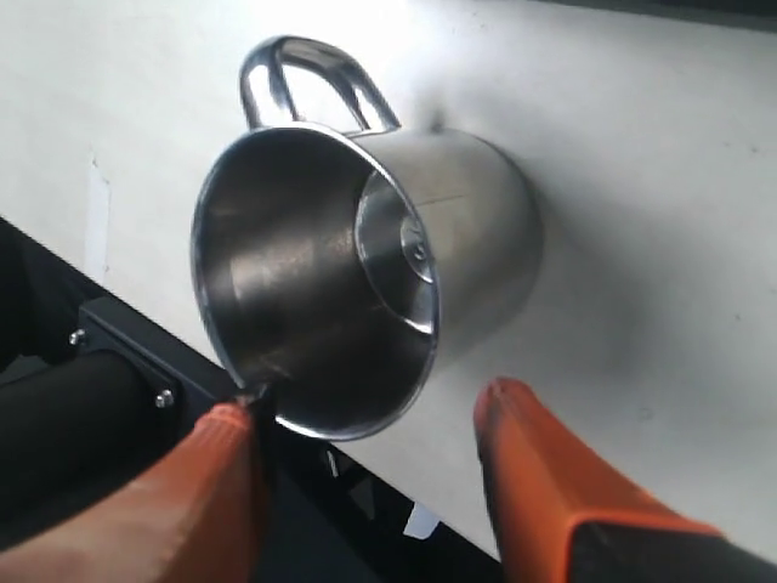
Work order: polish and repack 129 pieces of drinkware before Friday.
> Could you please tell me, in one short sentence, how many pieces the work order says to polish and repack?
The work order says to polish and repack 129 pieces.
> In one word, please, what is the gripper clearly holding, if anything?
Nothing
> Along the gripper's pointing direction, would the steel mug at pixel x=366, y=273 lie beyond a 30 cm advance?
No.
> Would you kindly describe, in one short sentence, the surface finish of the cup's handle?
The handle has a smooth, shiny finish with bright reflections.
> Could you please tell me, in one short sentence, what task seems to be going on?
The gripper seems to be reaching towards a metal mug, perhaps to pick it up.
